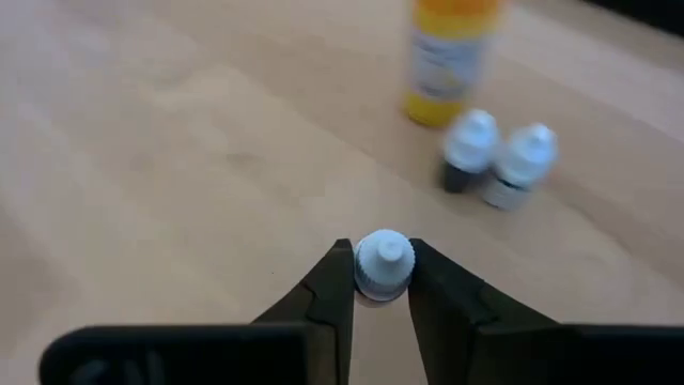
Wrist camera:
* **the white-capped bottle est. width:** 1.5 centimeters
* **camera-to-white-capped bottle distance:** 8.4 centimeters
